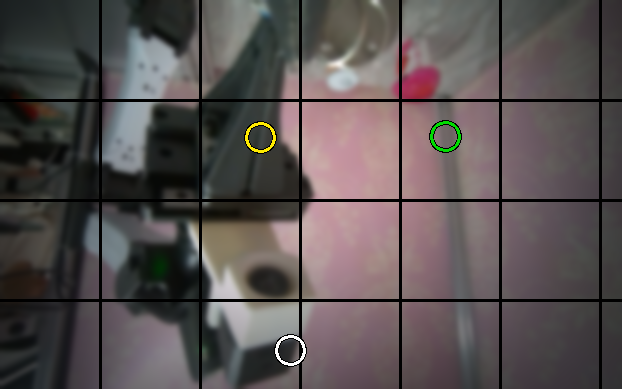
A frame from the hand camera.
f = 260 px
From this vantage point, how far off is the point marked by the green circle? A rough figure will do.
Roughly 85 cm from the viewpoint.
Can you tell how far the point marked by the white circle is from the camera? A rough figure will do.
The depth is 11 cm.
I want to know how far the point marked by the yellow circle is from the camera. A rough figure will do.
13 cm.
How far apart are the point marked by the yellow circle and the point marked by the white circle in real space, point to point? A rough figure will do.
Best guess: 9 cm.
